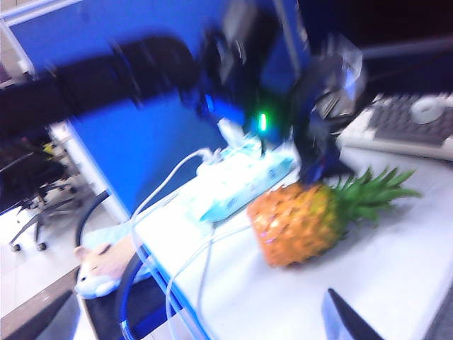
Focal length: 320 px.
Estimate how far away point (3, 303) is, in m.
2.088
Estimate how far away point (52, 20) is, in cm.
60.1
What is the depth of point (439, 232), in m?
0.406
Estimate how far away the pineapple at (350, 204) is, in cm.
43.2
